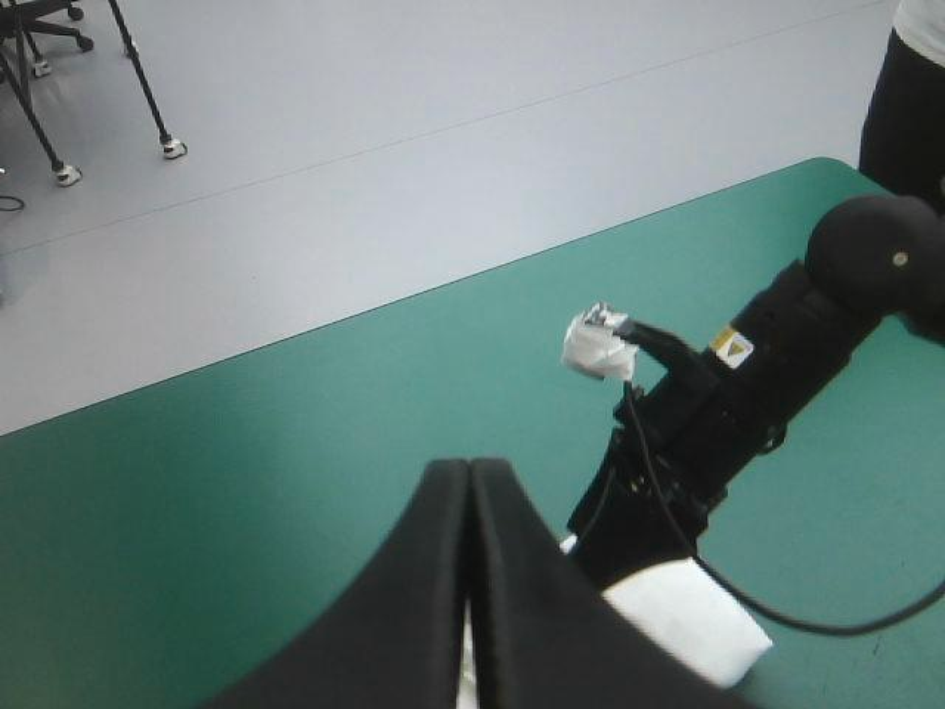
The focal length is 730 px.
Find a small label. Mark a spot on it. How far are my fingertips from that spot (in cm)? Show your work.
Where the fingertips would meet: pixel (476, 510), depth: about 12.0 cm
Small label: pixel (733, 347), depth: about 42.9 cm
Forward = object depth - fingertip depth = 42.9 - 12.0 = 30.9 cm
Right of the fingertips: about 15.4 cm
Down from the fingertips: about -1.4 cm
Total distance = sqrt(forward^2 + right^2 + down^2) = sqrt(30.9^2 + 15.4^2 + (-1.4)^2) = 34.6 cm
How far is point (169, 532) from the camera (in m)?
0.643
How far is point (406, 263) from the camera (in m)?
2.210
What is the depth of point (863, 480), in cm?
63.2
